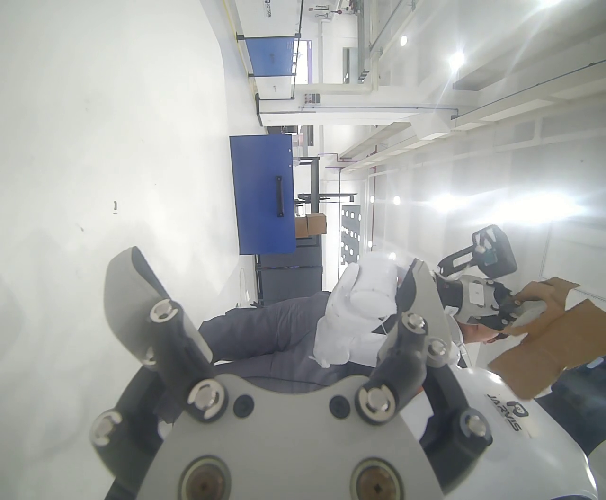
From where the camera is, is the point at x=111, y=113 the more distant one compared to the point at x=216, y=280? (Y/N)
N
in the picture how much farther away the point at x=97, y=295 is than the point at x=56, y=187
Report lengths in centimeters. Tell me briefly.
Something like 3.2 cm.
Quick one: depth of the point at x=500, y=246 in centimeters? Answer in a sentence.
It's about 27.2 cm away.
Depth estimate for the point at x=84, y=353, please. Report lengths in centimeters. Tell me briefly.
15.7 cm, roughly.
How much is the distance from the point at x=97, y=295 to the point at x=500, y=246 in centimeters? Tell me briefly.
Approximately 42.8 cm.
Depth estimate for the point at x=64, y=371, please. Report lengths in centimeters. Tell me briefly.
About 13.9 cm from the camera.
